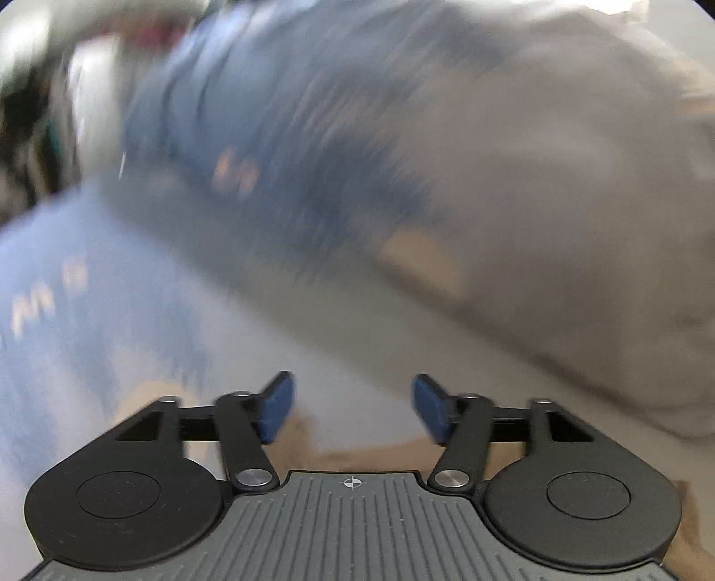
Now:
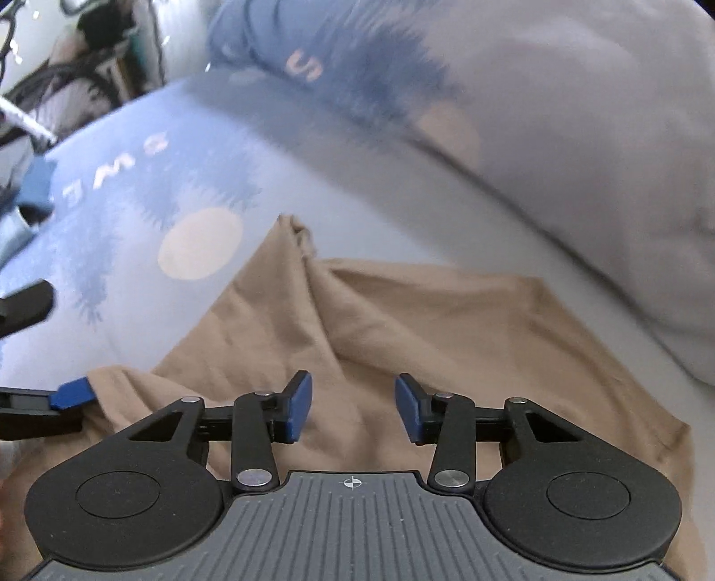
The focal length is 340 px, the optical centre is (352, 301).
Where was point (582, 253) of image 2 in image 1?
[575, 372]
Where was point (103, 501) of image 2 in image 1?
on the gripper
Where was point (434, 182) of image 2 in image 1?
[410, 322]
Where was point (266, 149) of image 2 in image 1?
[203, 290]
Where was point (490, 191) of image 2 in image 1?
[471, 320]
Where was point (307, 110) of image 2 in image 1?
[242, 228]
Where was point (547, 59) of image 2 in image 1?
[545, 170]
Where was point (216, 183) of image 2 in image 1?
[151, 343]
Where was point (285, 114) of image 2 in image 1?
[217, 235]
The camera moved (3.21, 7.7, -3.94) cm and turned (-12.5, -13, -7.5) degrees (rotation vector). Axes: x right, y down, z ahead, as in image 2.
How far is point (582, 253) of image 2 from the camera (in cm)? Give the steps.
Same point in image 1: (575, 372)
Lens distortion: too large to triangulate
Depth ~ 22.9 cm
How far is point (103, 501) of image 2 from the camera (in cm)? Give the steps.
Same point in image 1: it moves with the camera, so can't triangulate
Depth ~ 4.0 cm
